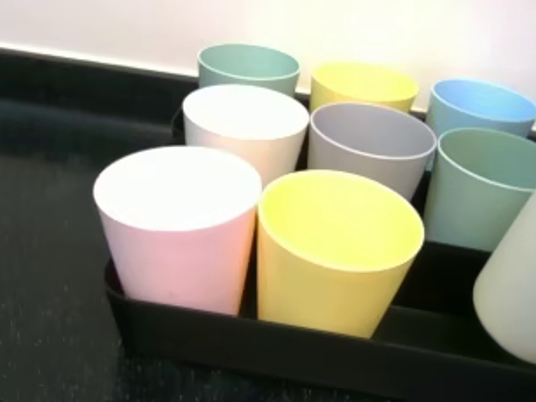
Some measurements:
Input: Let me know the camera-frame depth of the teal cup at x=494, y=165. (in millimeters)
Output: 354 mm
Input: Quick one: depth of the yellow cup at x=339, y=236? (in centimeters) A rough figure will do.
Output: 30 cm
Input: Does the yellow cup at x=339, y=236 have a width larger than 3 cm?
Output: Yep
